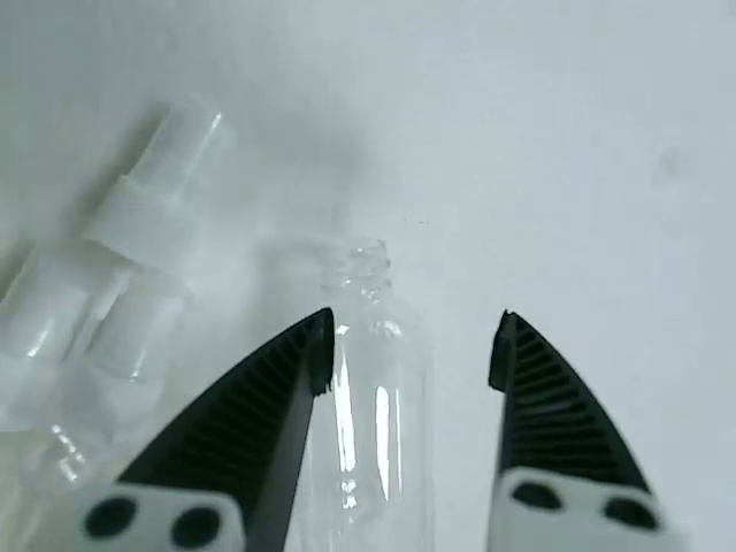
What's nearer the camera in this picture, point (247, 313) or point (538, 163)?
Point (247, 313)
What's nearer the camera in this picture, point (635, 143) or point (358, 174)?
Point (358, 174)
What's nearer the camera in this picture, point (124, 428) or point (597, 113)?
Point (124, 428)
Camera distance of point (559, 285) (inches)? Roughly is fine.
About 8 inches
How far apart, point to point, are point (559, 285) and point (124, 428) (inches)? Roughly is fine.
About 7 inches
